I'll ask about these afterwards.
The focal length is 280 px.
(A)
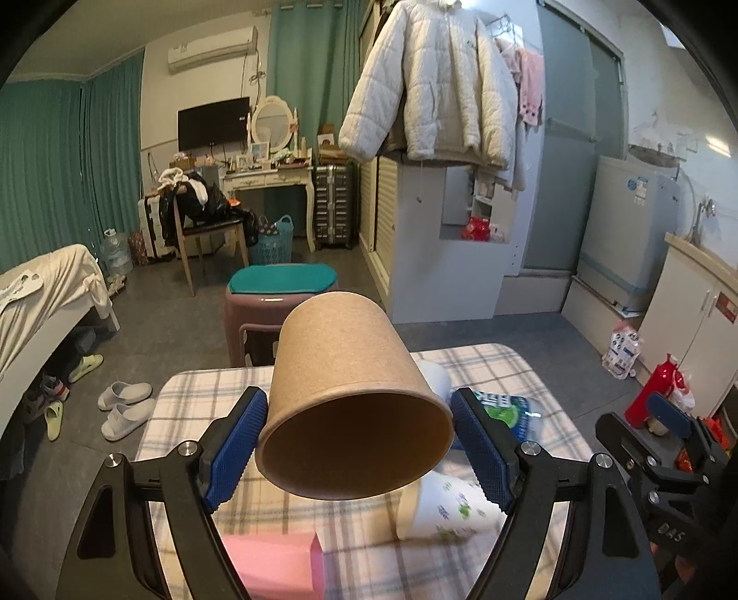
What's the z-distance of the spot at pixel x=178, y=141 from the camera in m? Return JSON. {"estimate_m": 1.92}
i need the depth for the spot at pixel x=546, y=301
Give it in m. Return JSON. {"estimate_m": 1.51}
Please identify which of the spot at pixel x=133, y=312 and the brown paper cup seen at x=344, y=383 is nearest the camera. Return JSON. {"estimate": "brown paper cup seen at x=344, y=383"}
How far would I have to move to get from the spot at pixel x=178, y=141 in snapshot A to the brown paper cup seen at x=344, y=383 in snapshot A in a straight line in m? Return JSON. {"estimate_m": 3.02}
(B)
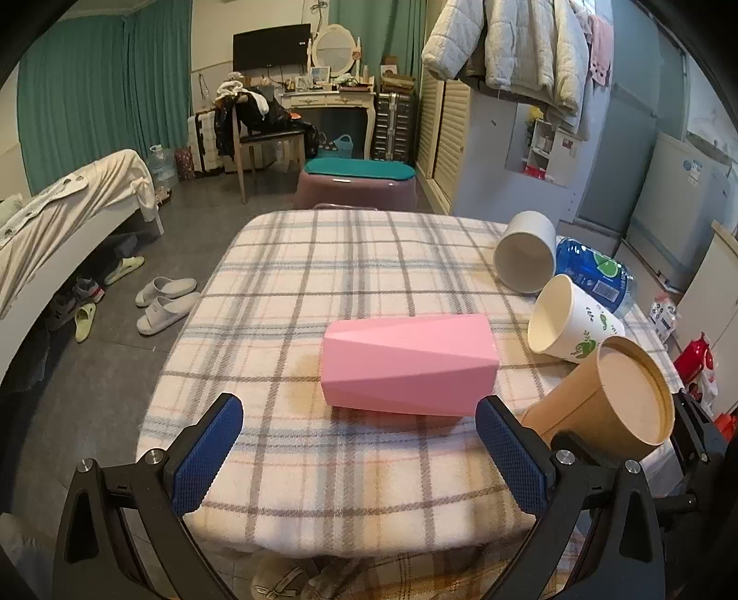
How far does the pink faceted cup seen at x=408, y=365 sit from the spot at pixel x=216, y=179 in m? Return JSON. {"estimate_m": 2.65}
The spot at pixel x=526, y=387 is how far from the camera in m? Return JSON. {"estimate_m": 0.19}
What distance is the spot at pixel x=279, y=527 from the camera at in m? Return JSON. {"estimate_m": 0.12}
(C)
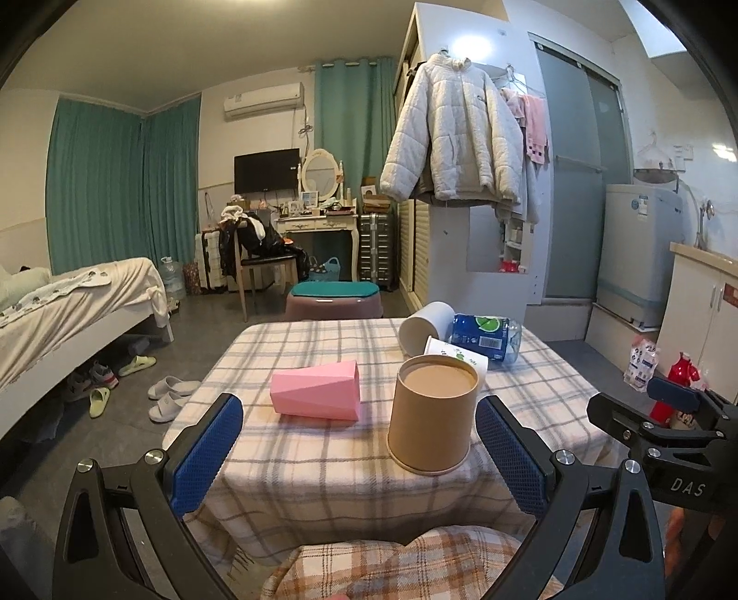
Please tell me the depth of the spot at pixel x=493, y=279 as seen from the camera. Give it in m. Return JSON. {"estimate_m": 1.39}
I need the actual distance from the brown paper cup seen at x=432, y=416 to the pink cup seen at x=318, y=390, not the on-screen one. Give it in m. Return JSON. {"estimate_m": 0.13}
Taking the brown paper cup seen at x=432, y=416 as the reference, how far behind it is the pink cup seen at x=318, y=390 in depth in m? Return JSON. {"estimate_m": 0.08}
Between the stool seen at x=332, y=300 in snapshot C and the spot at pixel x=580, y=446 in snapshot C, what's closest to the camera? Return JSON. {"estimate": "spot at pixel x=580, y=446 in snapshot C"}
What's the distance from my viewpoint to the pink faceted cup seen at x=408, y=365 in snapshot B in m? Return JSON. {"estimate_m": 0.15}
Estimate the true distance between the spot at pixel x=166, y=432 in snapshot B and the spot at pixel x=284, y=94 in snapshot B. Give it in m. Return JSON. {"estimate_m": 2.41}
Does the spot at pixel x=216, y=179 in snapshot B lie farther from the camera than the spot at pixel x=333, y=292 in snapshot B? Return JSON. {"estimate": true}
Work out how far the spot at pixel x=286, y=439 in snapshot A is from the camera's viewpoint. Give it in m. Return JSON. {"estimate_m": 0.13}
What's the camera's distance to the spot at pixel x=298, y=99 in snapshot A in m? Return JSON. {"estimate_m": 1.95}
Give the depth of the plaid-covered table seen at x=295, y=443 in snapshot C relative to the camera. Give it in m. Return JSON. {"estimate_m": 0.28}
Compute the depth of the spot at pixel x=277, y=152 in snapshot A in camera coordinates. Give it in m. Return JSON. {"estimate_m": 2.10}
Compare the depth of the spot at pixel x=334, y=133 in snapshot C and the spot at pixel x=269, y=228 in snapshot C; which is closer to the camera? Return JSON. {"estimate": "spot at pixel x=269, y=228 in snapshot C"}
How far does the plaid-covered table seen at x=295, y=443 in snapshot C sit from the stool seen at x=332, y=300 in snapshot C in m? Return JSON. {"estimate_m": 0.66}
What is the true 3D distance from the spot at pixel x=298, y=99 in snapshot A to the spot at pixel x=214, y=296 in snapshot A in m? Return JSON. {"estimate_m": 1.86}
